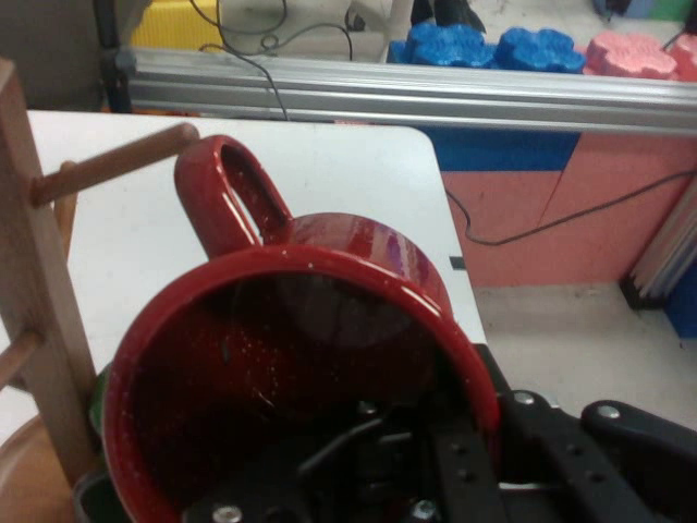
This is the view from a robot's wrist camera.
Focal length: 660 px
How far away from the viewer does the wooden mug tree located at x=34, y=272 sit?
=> The depth is 27.0 cm.
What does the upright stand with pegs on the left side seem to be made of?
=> Wood
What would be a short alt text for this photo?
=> Robot gripper holding a red mug near a peg stand
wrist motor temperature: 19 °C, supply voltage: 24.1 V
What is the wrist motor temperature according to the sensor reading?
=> 19 °C
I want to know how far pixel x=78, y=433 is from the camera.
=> Depth: 33.9 cm.
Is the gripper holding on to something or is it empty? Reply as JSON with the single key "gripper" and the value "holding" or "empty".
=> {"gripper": "holding"}
